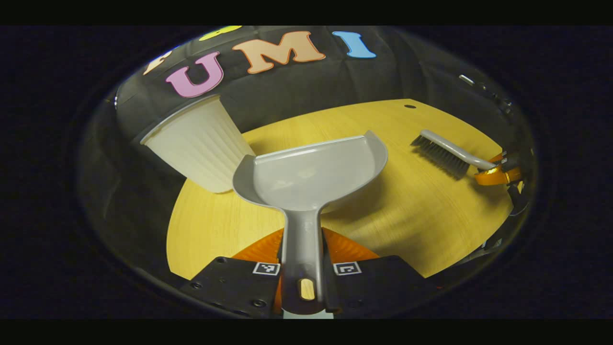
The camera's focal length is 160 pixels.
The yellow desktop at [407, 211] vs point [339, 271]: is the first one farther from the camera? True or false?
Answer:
True
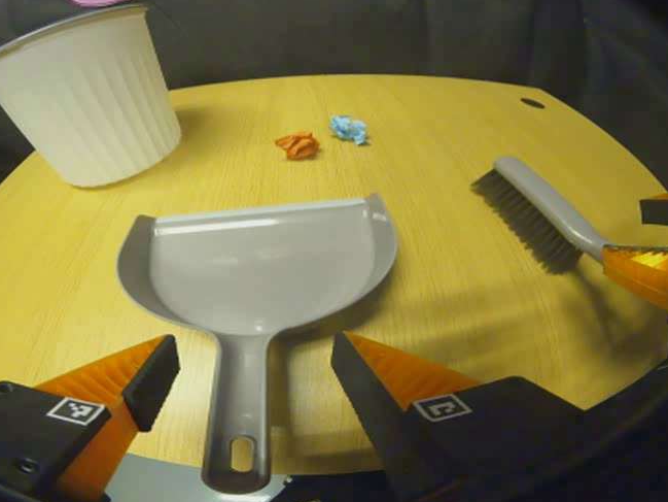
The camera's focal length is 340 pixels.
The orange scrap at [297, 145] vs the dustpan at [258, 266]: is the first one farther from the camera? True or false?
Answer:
True
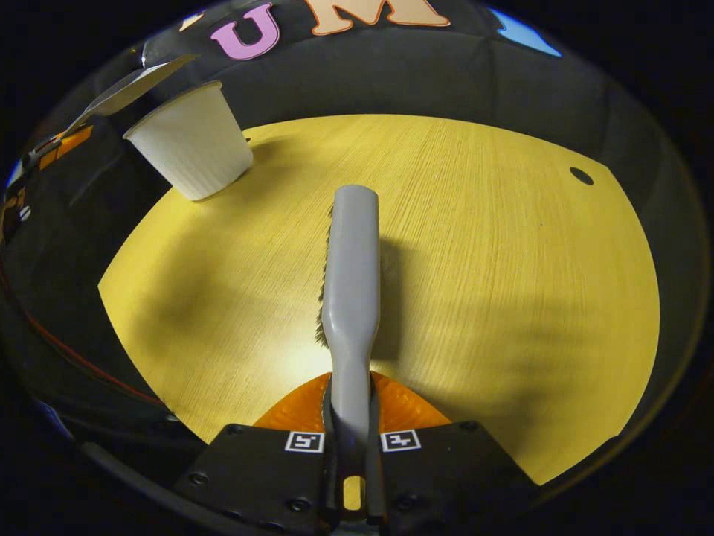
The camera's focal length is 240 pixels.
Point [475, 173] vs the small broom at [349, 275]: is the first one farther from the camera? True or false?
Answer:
True
